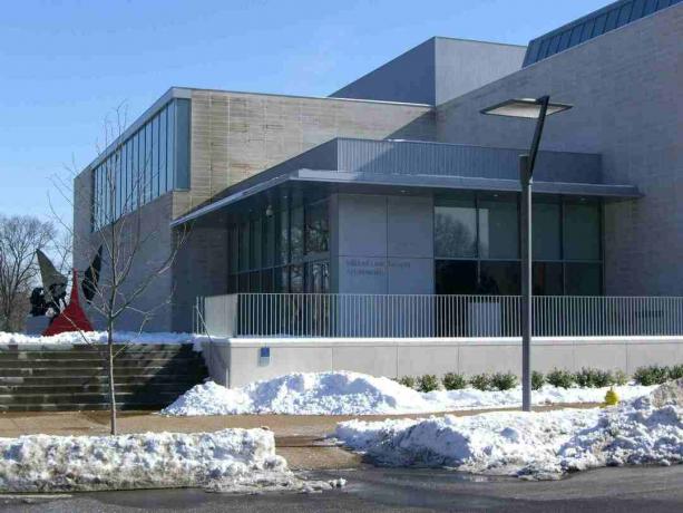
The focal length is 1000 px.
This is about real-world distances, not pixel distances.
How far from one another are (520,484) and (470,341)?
11867 mm

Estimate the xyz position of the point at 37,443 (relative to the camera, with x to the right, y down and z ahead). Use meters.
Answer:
(-3.46, 2.12, 11.38)

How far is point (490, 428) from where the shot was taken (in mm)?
13461

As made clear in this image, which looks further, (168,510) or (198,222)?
(198,222)

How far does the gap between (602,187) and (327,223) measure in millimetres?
8015

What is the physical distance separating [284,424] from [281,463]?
5.31 meters

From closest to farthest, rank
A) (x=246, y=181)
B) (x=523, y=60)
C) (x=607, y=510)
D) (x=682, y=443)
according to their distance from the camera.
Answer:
(x=607, y=510), (x=682, y=443), (x=246, y=181), (x=523, y=60)

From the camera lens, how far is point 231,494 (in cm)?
1083

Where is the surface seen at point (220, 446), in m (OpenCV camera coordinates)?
(-1.46, 2.28, 11.98)

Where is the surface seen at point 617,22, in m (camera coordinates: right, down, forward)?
(10.50, -8.87, 38.00)

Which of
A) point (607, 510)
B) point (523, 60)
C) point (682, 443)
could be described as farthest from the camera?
point (523, 60)

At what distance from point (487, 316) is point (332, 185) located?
5346 mm

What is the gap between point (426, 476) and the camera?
12070mm

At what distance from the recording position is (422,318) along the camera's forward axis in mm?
24922

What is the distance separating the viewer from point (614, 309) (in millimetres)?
26297

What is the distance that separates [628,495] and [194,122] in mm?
28497

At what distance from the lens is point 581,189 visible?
28438 millimetres

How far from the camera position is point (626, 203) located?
3016 cm

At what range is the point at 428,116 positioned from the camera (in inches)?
1607

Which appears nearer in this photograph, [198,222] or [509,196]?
[509,196]

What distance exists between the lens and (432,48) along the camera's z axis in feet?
147

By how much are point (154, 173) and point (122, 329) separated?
7890 millimetres

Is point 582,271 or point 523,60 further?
point 523,60
